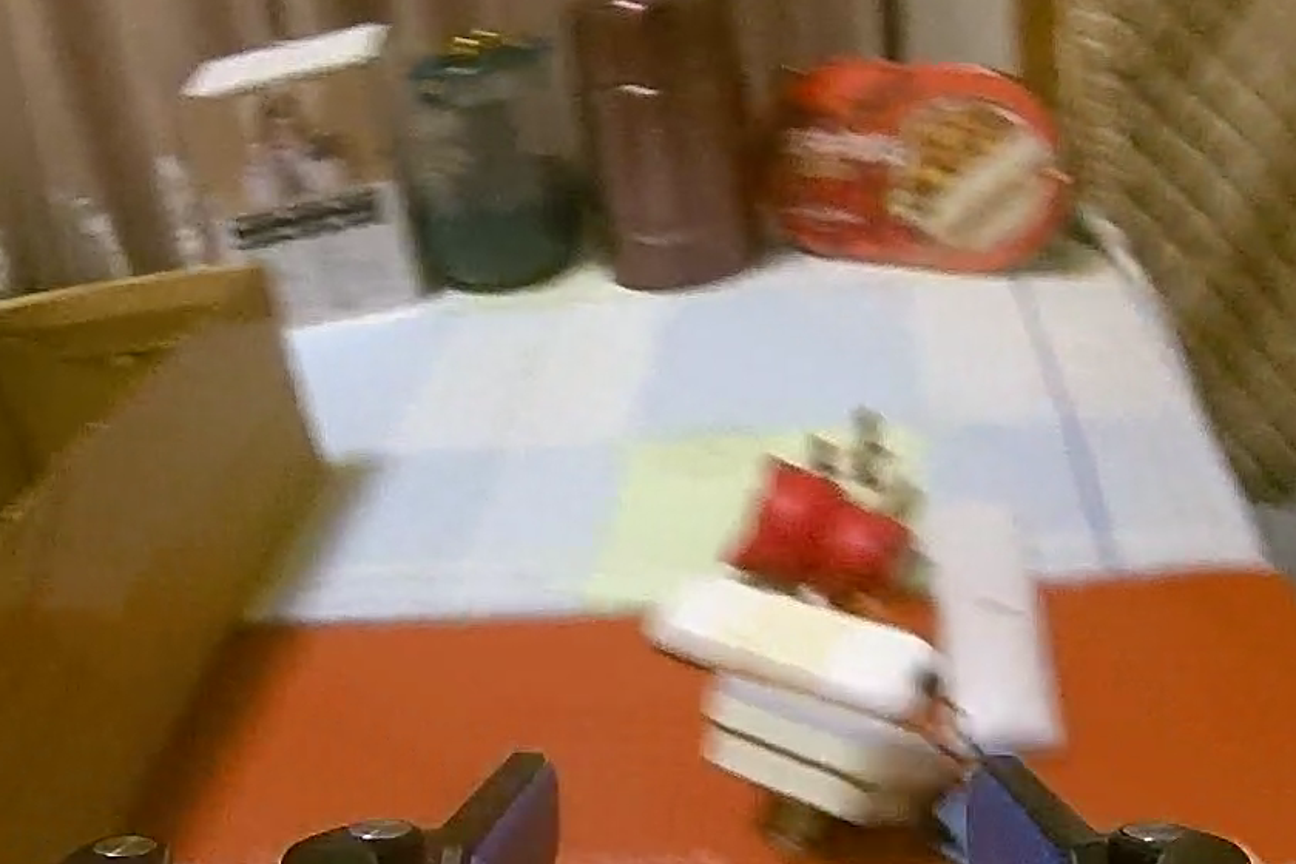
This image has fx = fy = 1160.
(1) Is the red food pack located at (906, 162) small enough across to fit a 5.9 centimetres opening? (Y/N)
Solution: N
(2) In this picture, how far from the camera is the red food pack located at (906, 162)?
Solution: 71 centimetres
